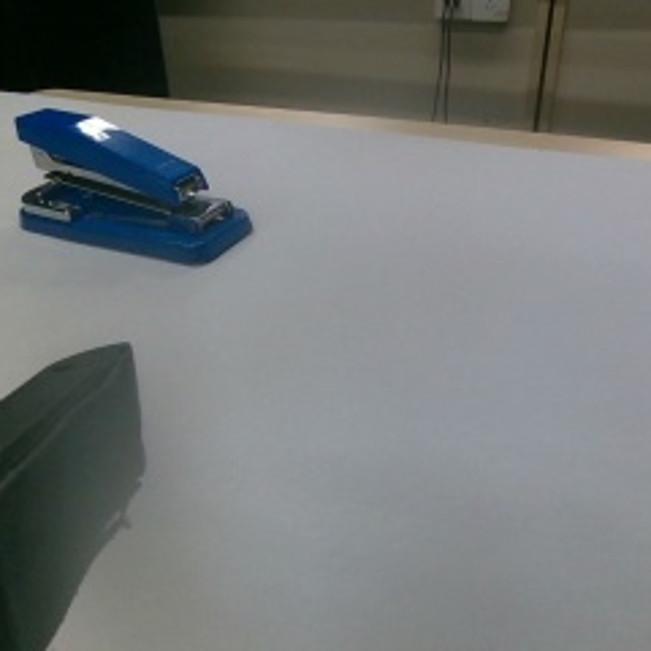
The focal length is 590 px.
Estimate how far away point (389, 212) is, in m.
0.332
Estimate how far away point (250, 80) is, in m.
1.600
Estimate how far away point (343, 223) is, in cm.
32.3
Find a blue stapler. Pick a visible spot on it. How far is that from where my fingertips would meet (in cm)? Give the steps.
Where the fingertips would meet: pixel (412, 359), depth ~ 11.2 cm
Blue stapler: pixel (120, 199), depth ~ 30.7 cm
Forward = object depth - fingertip depth = 30.7 - 11.2 = 19.5 cm
Right of the fingertips ~ -13.7 cm
Down from the fingertips ~ -7.2 cm
Distance = sqrt(forward**2 + right**2 + down**2) = sqrt(19.5**2 + (-13.7)**2 + (-7.2)**2) = 24.9 cm
